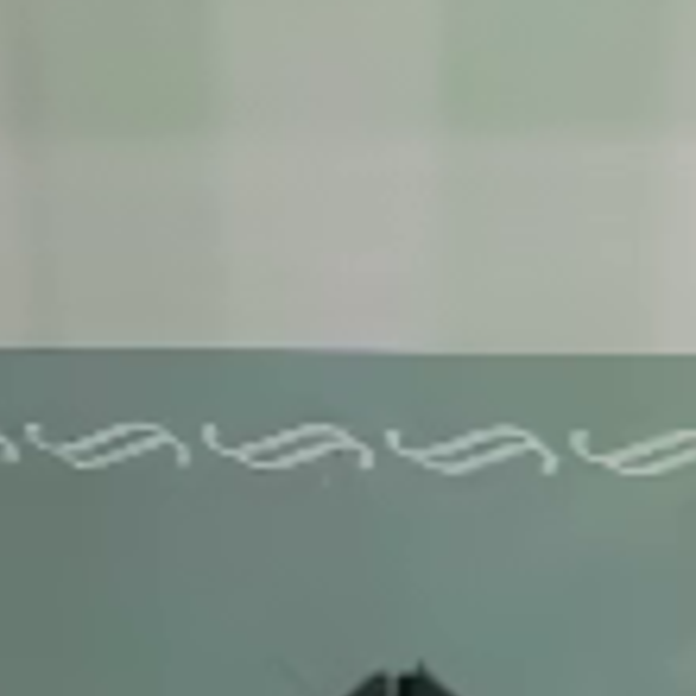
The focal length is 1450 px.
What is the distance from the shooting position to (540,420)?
29.3 cm

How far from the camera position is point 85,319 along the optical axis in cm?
29.9

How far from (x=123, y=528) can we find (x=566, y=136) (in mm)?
123

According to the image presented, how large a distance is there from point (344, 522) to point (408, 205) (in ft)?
0.22

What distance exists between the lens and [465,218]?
285 mm

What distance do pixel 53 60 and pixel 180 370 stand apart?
6.6cm

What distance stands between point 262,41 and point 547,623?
0.432 feet

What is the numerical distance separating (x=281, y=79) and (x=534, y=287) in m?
0.06

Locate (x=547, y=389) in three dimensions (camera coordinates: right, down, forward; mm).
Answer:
(40, 8, 291)

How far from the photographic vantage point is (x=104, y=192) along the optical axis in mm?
292

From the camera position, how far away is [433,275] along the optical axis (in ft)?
0.95

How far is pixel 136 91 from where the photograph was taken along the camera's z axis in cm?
28.7

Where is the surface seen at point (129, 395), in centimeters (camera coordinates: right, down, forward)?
(-4.5, 1.0, 30.2)

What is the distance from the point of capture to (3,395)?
30.6 cm

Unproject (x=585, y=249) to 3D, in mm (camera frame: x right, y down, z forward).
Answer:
(46, -19, 284)

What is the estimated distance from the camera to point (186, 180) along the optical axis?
0.29 meters

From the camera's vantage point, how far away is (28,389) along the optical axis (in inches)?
12.00
